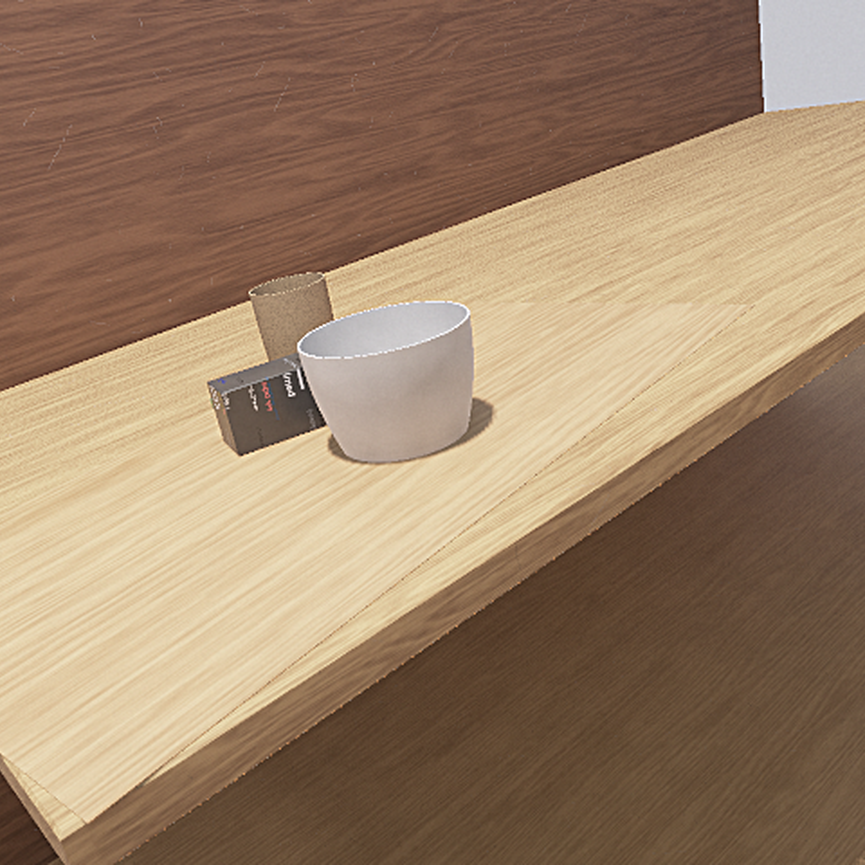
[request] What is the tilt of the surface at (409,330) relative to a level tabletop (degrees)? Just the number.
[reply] 85
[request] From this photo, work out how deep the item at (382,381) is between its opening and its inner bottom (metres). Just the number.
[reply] 0.08
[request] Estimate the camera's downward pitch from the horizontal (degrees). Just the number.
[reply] 22
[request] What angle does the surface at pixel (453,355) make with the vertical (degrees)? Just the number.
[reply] 5
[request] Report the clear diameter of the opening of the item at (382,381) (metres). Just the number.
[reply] 0.12
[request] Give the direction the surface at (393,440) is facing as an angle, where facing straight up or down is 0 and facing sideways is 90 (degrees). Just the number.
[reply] 74
